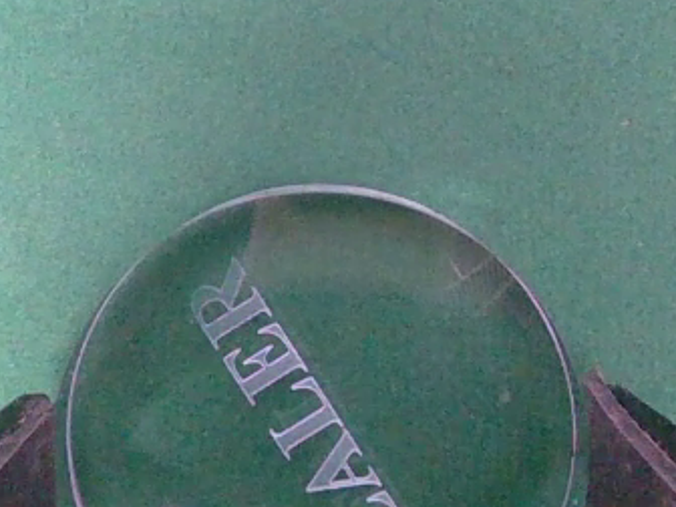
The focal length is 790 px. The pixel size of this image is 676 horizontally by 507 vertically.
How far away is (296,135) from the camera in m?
0.09

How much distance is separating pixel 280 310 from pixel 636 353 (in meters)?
0.04

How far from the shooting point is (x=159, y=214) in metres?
0.10

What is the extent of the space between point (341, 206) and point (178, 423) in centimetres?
3.1

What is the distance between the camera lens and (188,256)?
0.09 meters

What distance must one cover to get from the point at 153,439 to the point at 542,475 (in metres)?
0.04

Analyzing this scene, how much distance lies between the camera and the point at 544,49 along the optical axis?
0.09m

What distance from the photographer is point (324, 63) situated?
0.09 metres

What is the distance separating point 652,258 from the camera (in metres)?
0.10

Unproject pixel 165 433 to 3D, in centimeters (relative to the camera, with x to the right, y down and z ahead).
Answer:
(-2.0, 2.0, 9.2)

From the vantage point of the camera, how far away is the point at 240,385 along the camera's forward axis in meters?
0.09

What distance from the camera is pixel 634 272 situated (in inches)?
3.77

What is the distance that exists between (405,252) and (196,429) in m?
0.03

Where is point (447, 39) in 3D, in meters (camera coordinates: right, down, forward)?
(0.013, -0.025, 0.092)

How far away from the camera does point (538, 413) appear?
0.09m

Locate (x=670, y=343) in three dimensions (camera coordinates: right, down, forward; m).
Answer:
(0.040, 0.011, 0.097)

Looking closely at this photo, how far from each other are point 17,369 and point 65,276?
14mm

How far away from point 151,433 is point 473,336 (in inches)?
1.52
